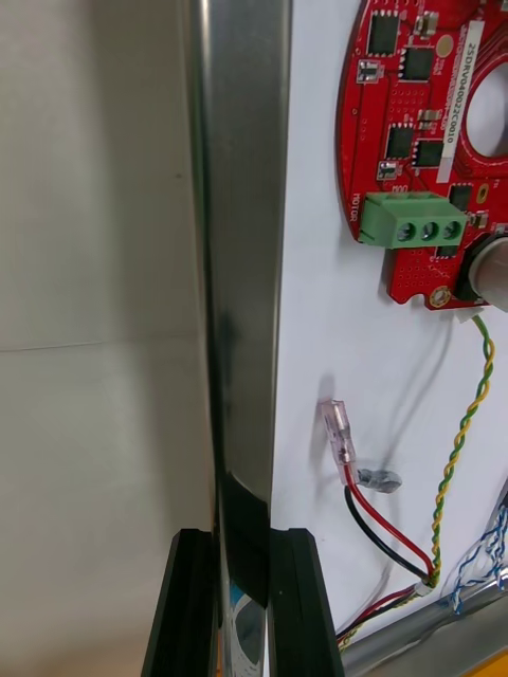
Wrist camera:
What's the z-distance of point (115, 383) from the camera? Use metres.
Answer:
0.132 m
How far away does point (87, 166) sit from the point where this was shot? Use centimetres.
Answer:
10.0 cm
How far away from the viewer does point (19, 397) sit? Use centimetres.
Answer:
12.5 cm
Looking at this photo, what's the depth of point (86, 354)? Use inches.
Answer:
4.9 in
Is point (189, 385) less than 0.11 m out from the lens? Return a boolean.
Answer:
false
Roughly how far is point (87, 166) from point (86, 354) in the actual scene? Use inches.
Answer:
2.1 in
